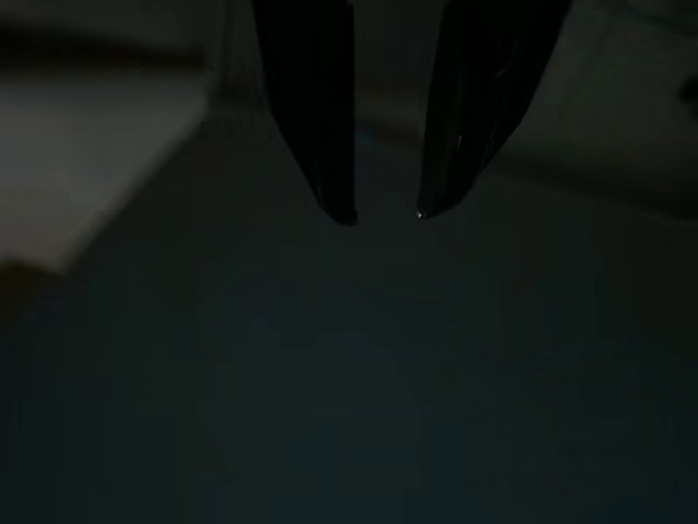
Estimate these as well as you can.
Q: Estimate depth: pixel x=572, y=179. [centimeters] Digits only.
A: 84.6
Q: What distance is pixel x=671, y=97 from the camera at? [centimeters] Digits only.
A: 79.5
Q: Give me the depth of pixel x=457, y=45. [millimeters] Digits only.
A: 70
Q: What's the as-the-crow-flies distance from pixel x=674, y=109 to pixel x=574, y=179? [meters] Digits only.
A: 0.210
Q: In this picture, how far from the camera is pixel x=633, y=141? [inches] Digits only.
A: 32.1
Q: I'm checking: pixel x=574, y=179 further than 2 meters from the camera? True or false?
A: false
